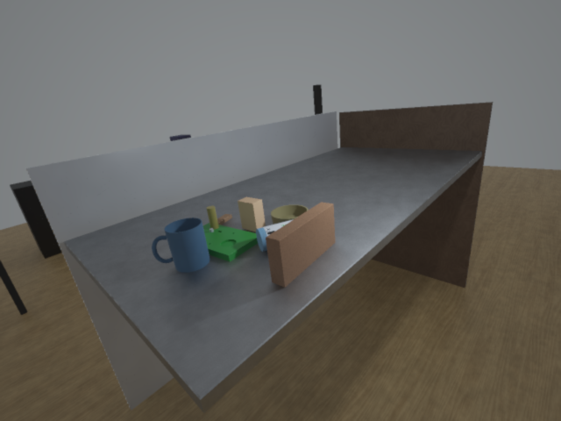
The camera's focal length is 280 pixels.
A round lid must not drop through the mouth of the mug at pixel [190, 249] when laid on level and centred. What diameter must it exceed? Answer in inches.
3.2
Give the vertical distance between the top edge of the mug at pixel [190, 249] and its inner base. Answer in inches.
3.8
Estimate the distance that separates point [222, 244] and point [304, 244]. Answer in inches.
10.0
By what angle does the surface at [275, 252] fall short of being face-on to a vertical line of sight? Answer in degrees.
90
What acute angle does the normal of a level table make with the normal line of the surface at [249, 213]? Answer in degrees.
90
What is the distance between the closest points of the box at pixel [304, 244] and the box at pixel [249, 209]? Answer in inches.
7.6
